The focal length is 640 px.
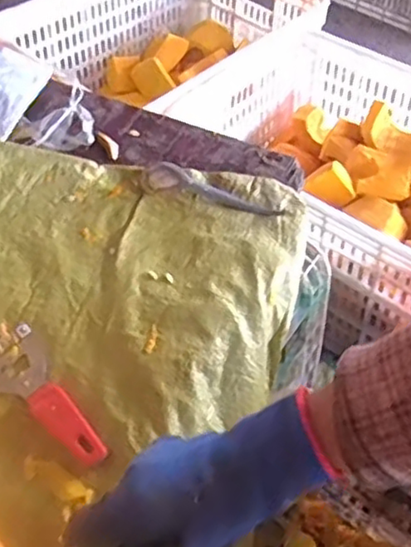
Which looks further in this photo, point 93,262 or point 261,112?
point 261,112

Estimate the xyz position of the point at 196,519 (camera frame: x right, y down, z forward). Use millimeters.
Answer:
(-4, 147, 405)

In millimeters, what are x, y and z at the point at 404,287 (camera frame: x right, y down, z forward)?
(259, 18, 822)

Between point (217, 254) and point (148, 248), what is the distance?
0.072 meters

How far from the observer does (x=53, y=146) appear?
76.9 cm

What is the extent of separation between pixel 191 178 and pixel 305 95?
0.562 m

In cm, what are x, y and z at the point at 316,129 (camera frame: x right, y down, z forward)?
(20.2, -26.2, 114.4)

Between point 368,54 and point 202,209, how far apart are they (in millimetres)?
539

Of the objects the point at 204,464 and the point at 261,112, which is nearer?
the point at 204,464

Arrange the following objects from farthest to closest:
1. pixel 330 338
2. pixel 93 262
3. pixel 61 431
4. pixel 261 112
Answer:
pixel 261 112
pixel 330 338
pixel 93 262
pixel 61 431

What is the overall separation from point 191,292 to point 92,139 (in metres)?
0.252

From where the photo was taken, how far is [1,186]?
2.380 ft

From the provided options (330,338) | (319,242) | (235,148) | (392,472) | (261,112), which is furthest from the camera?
(261,112)

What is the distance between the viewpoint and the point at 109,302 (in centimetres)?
63.5

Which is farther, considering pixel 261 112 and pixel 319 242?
pixel 261 112

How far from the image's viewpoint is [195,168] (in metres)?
0.756

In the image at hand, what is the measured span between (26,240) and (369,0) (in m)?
1.399

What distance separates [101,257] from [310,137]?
60.3 cm

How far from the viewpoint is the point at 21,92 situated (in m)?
0.815

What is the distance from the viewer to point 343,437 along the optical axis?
405 mm

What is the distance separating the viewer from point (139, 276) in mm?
651

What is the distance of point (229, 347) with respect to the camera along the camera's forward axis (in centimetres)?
60.9

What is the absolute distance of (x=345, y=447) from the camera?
16.00 inches
